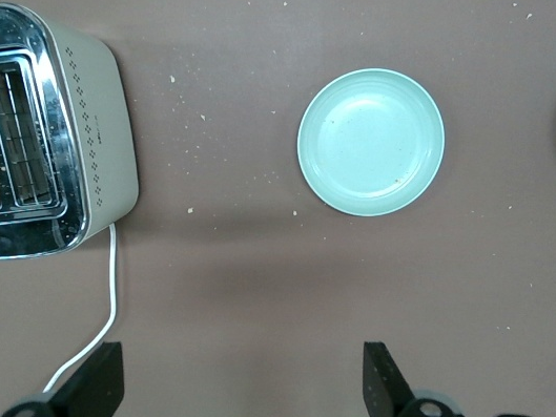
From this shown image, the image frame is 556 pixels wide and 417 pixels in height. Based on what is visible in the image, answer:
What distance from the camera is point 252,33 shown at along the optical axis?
21.14 inches

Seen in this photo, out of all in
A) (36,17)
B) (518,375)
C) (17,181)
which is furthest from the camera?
(518,375)

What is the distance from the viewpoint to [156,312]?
626 mm

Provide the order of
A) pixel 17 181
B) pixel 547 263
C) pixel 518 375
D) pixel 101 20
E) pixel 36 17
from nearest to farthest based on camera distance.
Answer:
pixel 36 17 < pixel 17 181 < pixel 101 20 < pixel 547 263 < pixel 518 375

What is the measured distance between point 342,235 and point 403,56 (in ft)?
0.864

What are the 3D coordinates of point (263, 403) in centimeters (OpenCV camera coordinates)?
(-2.4, 31.6, 66.4)

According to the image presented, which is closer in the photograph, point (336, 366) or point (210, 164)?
point (210, 164)

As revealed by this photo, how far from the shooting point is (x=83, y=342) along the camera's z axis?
25.04 inches

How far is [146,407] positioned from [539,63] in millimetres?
780

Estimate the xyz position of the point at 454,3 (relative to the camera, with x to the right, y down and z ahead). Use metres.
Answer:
(0.234, -0.272, 0.532)

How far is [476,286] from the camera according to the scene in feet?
2.039

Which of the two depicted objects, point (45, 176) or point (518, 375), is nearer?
point (45, 176)

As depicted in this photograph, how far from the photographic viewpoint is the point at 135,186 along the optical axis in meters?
0.557

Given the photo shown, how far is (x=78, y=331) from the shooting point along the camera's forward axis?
63.2 centimetres

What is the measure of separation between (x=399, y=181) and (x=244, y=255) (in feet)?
0.817

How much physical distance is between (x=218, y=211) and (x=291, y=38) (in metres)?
0.261

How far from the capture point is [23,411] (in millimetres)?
104

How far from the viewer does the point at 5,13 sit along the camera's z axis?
1.187ft

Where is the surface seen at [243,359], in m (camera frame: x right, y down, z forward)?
(-0.055, 0.238, 0.646)

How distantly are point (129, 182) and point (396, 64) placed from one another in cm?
39.2

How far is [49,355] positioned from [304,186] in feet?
1.583

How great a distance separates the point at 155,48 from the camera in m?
0.540
